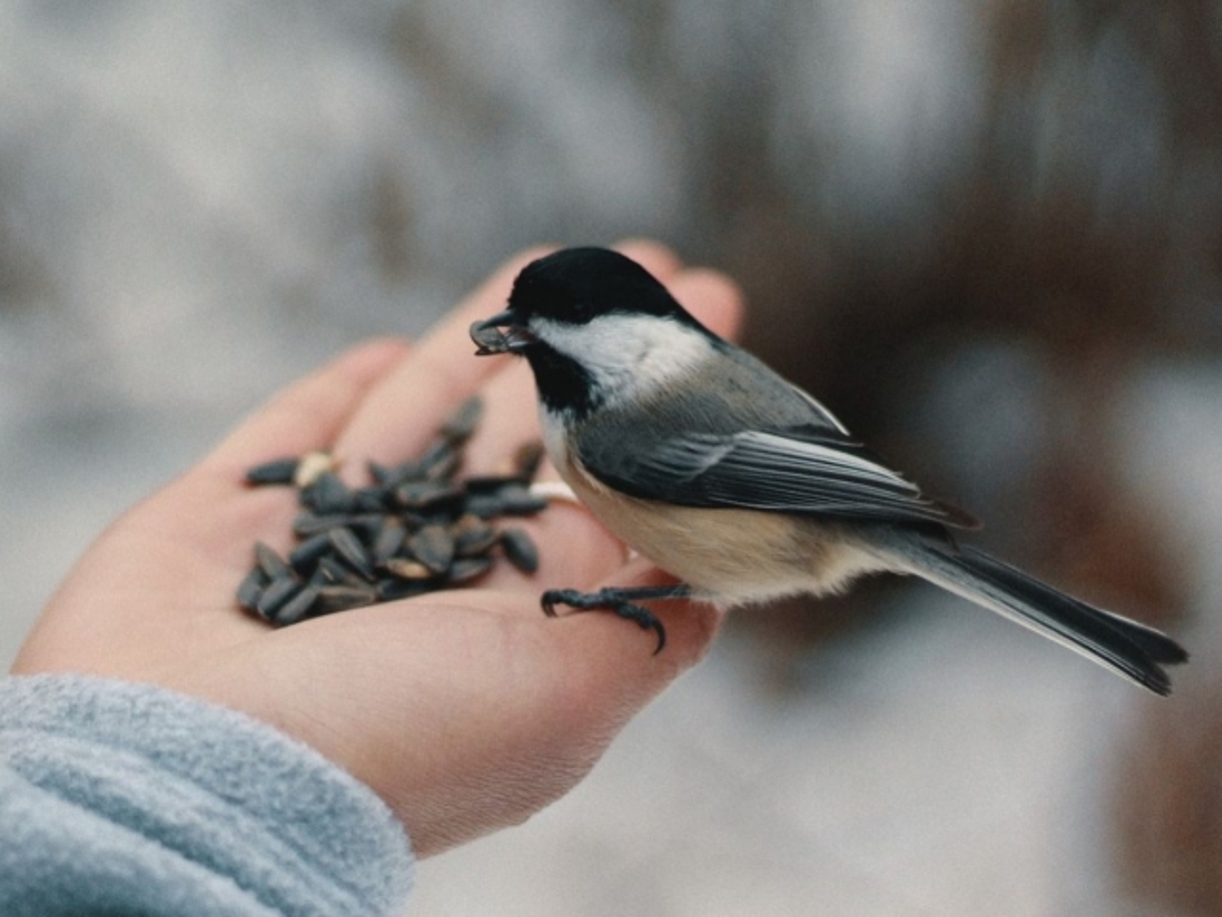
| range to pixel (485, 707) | 26 centimetres |
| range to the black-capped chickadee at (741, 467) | 28 centimetres |
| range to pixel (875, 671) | 42 centimetres |
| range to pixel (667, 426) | 28 centimetres |
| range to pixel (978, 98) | 41 centimetres |
